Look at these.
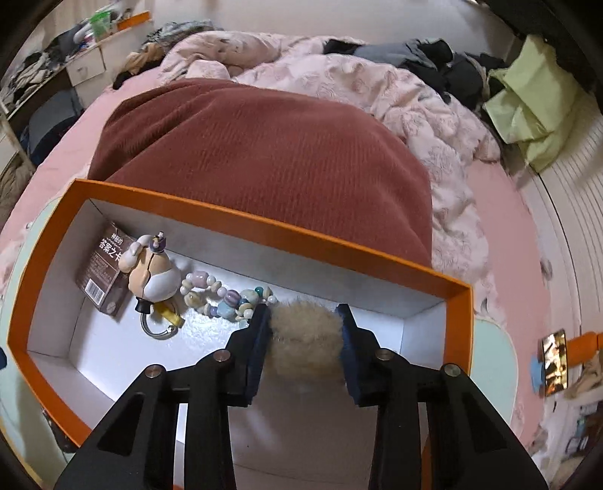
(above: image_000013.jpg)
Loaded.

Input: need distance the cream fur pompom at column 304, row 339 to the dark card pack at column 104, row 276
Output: 0.134 metres.
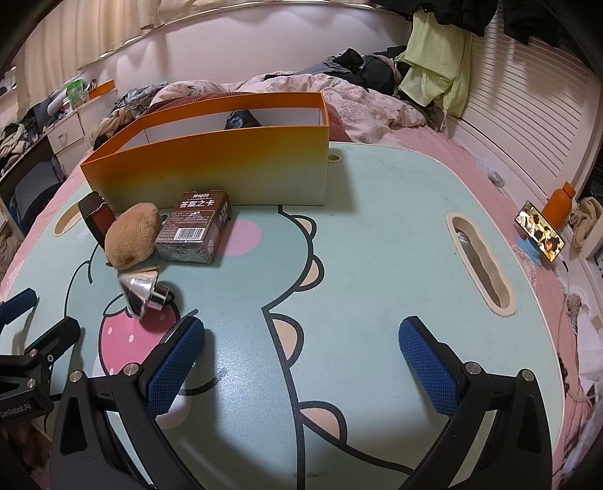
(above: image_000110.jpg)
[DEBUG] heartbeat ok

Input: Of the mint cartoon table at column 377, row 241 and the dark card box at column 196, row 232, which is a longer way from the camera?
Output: The mint cartoon table.
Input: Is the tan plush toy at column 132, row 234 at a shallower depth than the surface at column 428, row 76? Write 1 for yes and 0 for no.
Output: 1
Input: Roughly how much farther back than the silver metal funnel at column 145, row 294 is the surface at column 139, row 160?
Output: 0.038 metres.
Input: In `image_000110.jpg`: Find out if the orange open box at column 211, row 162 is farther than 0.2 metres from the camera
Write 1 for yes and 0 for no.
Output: 0
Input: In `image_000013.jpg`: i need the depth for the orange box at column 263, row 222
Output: 0.089 metres.
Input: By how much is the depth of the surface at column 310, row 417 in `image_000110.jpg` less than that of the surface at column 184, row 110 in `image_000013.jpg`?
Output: 0.065 metres.
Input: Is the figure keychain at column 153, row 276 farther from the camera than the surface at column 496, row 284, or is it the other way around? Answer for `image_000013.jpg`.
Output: The surface at column 496, row 284.
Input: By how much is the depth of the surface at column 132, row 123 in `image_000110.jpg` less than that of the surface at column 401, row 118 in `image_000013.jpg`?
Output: 0.065 metres.
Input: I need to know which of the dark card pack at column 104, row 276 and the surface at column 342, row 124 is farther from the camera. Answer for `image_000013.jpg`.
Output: The surface at column 342, row 124.
